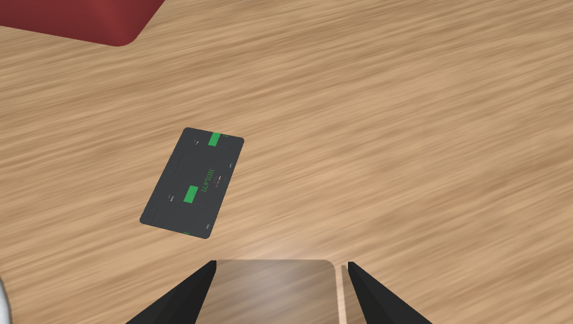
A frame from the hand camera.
Relative to the camera, the card seen at (193, 183) sits at a depth of 21.6 cm.
The spot at pixel (256, 43) sits 29.1 cm from the camera.
The distance from the camera to the spot at pixel (399, 217) is 20.1 cm.
The z-distance from the camera to the spot at pixel (126, 32) is 28.6 cm.
The vector from the spot at pixel (399, 217) to the card seen at (193, 183) has a length of 15.5 cm.
